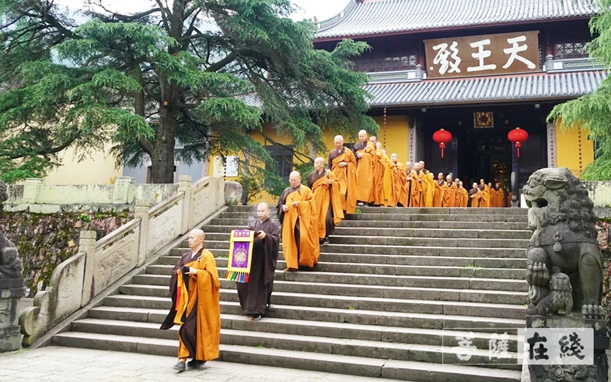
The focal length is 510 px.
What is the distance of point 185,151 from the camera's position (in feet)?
46.5

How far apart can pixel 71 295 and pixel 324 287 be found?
3445 mm

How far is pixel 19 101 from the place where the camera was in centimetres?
1081

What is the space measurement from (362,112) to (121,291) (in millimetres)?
8386

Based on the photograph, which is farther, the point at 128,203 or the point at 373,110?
the point at 373,110

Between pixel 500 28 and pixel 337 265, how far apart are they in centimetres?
1167

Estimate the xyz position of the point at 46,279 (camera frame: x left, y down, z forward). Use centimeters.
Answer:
(518, 177, 1028)

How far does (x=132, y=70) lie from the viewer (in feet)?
35.1

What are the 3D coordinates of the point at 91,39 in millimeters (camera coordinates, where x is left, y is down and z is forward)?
(4116, -2925, 9898)

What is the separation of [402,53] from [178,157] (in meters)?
8.26

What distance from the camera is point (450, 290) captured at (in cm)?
633

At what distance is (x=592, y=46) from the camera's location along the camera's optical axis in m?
9.49

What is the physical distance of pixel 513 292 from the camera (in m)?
6.25

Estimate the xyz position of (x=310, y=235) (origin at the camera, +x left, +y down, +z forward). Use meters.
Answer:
(-0.07, 0.63, 7.18)

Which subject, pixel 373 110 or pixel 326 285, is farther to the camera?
pixel 373 110

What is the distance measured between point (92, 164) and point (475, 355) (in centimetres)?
1902

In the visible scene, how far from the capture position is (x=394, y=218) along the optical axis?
29.7 feet

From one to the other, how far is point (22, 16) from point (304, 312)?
935cm

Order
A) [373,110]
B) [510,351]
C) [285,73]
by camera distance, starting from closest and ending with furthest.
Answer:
[510,351] < [285,73] < [373,110]

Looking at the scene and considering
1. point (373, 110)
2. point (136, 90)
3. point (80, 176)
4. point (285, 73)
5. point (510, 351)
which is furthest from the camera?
point (80, 176)

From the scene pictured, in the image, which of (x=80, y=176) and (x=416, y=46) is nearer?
(x=416, y=46)

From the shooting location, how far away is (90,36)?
33.1 ft

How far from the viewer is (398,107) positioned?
49.0ft
